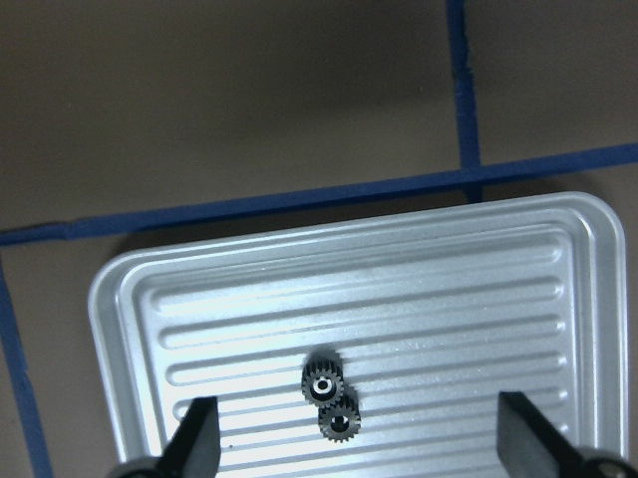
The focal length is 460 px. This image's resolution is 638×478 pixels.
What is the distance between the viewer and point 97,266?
0.234 m

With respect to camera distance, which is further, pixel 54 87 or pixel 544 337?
pixel 544 337

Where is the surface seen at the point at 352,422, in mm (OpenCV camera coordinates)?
(14, 97, 238)

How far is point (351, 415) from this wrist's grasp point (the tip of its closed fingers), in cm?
8.4

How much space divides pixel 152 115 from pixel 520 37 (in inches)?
7.16

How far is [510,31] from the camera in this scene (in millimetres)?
221

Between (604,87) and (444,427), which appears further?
(444,427)

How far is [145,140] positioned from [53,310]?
0.100 meters

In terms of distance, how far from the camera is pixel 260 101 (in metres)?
0.223

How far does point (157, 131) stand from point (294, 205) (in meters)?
0.076

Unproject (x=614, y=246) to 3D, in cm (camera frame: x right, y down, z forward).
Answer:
(14.4, 0.5, 22.9)

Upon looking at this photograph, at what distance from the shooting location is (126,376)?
238 mm

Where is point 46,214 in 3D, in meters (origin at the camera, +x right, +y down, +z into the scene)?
(-0.139, -0.011, 0.229)

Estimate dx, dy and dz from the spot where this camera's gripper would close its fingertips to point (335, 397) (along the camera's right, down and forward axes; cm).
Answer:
(-0.6, 2.2, 7.3)

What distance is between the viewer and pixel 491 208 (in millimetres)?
225

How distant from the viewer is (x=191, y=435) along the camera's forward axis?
0.121 metres

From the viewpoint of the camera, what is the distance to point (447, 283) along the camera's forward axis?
0.773 feet

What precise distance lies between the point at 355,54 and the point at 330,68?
0.014 metres

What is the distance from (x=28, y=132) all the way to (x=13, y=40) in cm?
4.3

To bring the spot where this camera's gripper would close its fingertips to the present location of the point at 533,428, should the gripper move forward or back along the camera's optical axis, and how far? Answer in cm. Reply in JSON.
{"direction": "back", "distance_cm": 3.8}

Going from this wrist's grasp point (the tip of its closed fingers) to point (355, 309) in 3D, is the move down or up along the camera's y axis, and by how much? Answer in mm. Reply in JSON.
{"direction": "up", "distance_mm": 22}

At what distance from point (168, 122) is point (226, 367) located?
0.417 ft

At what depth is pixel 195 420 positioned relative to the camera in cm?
12.9

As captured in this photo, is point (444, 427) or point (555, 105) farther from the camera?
point (444, 427)

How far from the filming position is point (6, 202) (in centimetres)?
22.8
